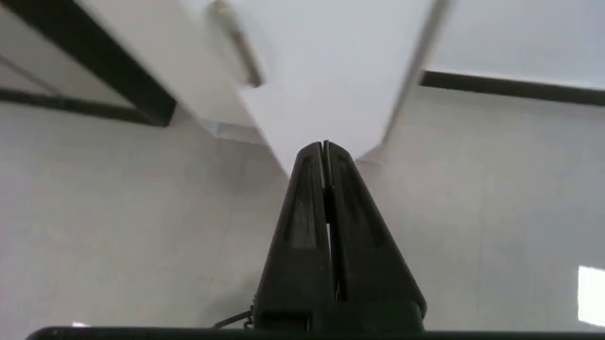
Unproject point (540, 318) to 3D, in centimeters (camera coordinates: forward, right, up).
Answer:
(85.6, 67.2, -42.2)

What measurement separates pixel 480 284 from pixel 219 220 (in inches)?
31.51

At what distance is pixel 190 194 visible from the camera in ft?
3.235

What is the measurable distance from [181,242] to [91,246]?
0.295 metres

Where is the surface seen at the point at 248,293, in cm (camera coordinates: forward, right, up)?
(90.6, -15.5, -36.8)

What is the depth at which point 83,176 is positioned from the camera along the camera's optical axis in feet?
3.415

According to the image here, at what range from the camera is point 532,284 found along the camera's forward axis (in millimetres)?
877

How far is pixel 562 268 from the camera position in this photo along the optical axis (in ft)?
2.889

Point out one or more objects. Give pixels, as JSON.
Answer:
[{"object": "black baseboard", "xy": [510, 85]}]

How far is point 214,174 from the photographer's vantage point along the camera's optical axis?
0.998 meters

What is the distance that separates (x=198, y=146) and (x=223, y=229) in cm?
28.9

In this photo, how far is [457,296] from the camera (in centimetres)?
89.4

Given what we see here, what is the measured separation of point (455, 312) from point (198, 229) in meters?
0.803

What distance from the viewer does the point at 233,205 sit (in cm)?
97.6

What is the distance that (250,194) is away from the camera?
986 mm
